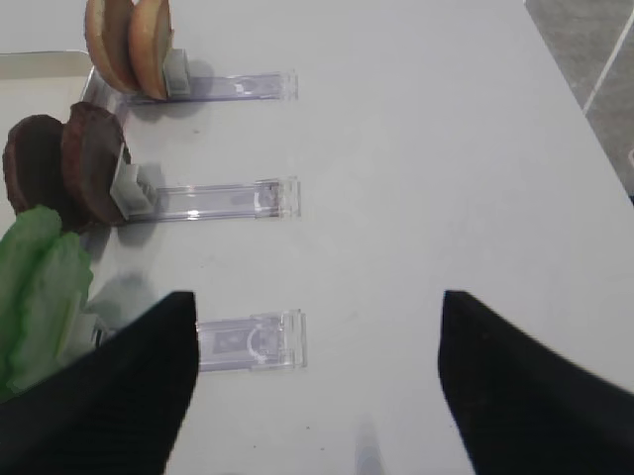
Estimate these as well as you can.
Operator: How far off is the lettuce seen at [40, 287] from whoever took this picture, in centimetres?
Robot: 25.2 centimetres
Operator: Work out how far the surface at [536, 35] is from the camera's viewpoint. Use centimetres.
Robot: 54.4 centimetres
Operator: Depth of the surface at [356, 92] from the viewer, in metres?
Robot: 0.487 metres
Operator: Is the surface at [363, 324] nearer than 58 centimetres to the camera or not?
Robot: yep
